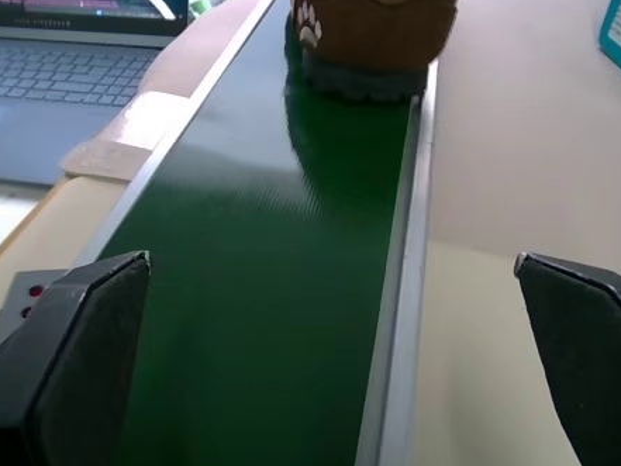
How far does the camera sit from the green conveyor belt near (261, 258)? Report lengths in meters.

0.150

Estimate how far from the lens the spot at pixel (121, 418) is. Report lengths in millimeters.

86

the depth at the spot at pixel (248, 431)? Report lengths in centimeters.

11.3

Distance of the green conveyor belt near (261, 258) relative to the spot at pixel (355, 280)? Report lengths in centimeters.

2.6

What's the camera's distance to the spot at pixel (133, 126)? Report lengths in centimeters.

30.4

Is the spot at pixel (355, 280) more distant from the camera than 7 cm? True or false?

true

